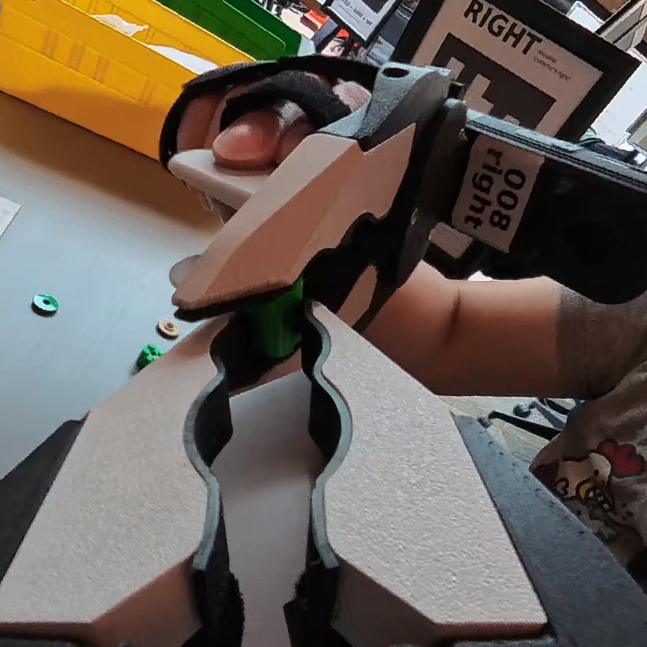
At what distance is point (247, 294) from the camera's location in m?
0.122

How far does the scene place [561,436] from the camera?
465 millimetres

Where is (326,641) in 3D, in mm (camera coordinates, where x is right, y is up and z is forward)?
(0, -156, 259)

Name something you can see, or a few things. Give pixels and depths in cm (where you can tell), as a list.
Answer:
- green ring (44,303)
- yellow bin (74,37): 50.0 cm

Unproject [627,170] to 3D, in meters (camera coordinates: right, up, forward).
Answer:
(0.102, 0.051, 0.202)

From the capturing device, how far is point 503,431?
7.392 feet

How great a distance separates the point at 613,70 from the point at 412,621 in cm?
72.7

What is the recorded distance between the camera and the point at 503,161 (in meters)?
0.223

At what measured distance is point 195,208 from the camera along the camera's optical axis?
567 millimetres

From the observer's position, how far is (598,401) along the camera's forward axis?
437 millimetres

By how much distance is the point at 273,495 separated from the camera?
33.3 centimetres

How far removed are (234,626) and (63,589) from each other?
0.725ft

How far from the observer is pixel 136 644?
0.063 m
